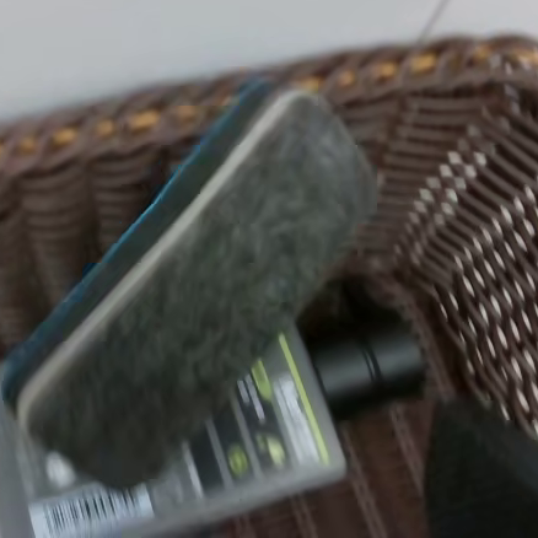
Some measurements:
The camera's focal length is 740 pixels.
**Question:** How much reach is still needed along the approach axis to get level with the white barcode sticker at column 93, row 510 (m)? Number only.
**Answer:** 0.070

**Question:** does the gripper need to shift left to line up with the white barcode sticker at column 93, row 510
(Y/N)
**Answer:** Y

